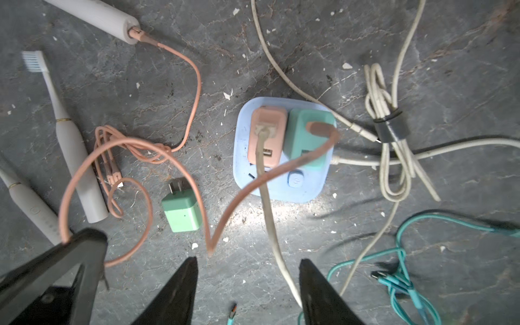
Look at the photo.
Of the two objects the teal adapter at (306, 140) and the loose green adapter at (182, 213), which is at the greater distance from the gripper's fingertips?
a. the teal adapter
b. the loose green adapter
b.
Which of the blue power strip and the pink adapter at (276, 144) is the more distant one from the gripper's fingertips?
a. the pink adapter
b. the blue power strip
b.
